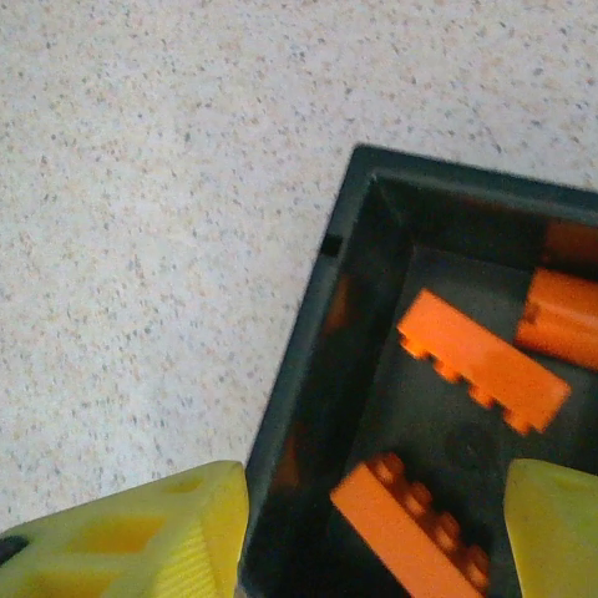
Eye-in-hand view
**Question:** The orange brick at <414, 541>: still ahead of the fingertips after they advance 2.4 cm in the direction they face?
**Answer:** yes

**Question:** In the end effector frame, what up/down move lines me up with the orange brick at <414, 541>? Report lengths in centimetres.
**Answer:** down by 8.2

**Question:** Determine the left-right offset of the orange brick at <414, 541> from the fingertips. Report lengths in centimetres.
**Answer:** right by 1.5

